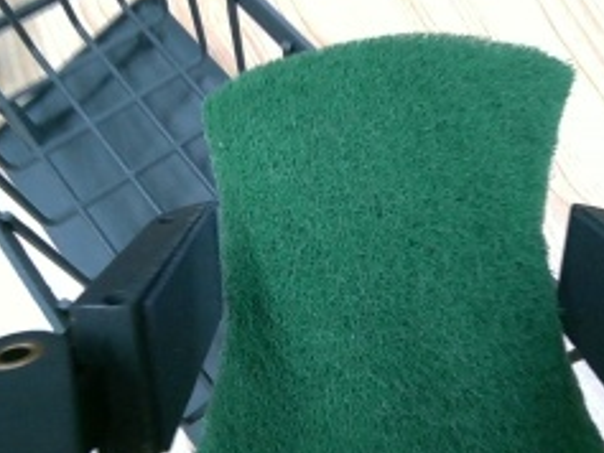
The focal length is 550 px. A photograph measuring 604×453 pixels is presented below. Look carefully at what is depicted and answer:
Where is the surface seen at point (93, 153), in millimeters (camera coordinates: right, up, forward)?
(-82, 29, 224)

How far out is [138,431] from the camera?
73 millimetres

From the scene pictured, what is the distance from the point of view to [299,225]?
0.09 meters

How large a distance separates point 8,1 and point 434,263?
0.29m

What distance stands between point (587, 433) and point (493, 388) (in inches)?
0.63

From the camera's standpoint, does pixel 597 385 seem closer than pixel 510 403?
No

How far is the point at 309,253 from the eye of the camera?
9.1 centimetres

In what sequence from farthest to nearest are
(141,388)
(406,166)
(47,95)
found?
(47,95) > (406,166) > (141,388)

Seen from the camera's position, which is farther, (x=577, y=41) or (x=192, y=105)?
(x=577, y=41)

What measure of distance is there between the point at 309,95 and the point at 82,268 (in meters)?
0.15

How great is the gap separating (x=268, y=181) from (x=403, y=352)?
0.118 feet

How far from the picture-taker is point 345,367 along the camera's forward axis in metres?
0.09

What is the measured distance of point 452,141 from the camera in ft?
0.30

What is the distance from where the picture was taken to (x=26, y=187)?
229 mm

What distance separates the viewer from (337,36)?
279mm

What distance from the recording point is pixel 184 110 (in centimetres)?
22.2

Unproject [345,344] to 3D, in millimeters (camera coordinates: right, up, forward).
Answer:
(7, -18, 86)

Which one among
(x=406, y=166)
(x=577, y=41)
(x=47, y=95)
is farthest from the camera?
(x=577, y=41)

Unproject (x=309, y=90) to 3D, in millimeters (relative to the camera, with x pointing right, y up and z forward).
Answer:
(2, 24, 98)

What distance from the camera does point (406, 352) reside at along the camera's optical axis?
8.5cm

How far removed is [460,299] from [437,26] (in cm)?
23.2

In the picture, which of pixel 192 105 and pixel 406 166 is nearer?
pixel 406 166
